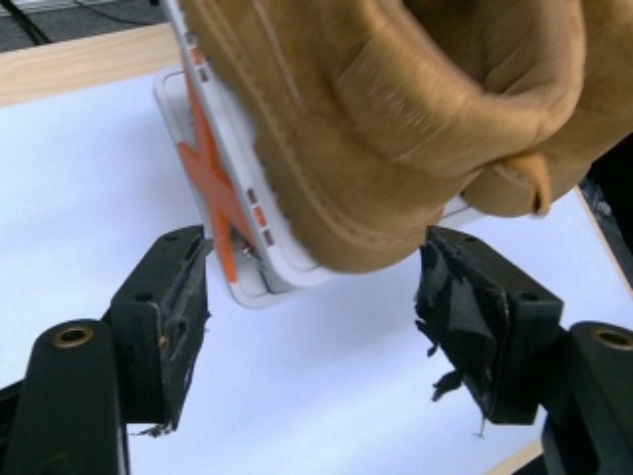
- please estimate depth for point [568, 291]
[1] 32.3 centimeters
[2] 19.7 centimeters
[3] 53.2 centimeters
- [3] 53.2 centimeters
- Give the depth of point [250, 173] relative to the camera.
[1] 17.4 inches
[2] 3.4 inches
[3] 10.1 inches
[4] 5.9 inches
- [3] 10.1 inches
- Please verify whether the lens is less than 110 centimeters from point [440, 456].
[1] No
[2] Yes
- [2] Yes
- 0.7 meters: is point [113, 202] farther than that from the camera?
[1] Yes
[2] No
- [2] No
